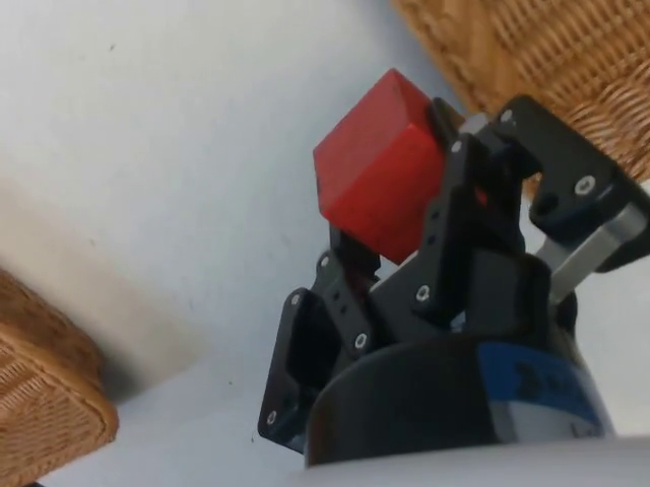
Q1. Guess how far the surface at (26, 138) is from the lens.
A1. 39.1 cm

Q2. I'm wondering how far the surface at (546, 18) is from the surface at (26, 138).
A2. 31.5 cm

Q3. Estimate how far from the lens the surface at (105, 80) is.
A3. 36.6 cm

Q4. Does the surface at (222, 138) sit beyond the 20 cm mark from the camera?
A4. yep

